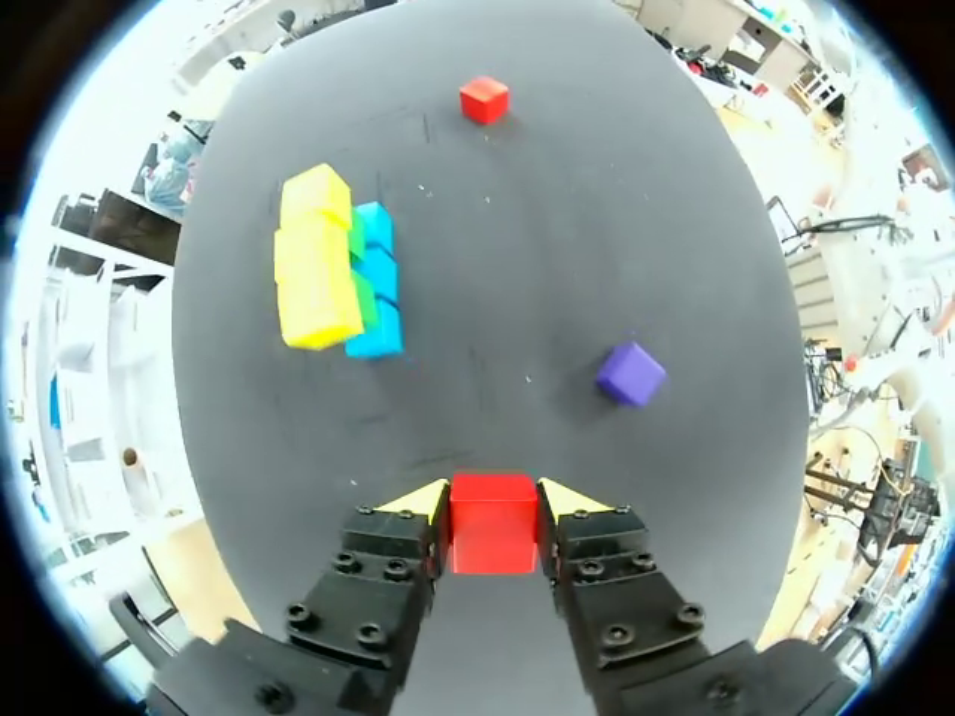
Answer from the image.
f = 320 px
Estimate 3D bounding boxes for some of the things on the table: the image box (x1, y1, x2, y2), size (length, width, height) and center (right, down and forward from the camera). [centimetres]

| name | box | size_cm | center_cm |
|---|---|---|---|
| purple cube | [597, 342, 666, 407] | [3.4, 3.3, 3.0] | [9.6, 1.2, 18.8] |

